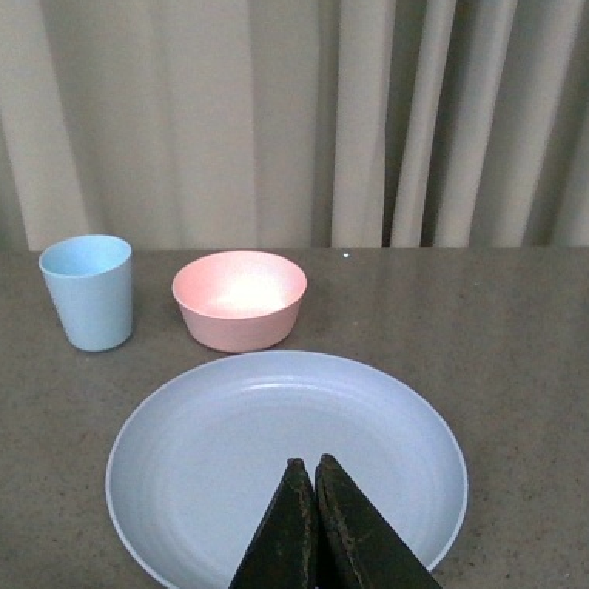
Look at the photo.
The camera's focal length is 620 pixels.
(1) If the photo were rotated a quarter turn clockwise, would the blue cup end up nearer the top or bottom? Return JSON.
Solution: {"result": "top"}
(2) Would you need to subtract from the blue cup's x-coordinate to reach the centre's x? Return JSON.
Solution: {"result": "no"}
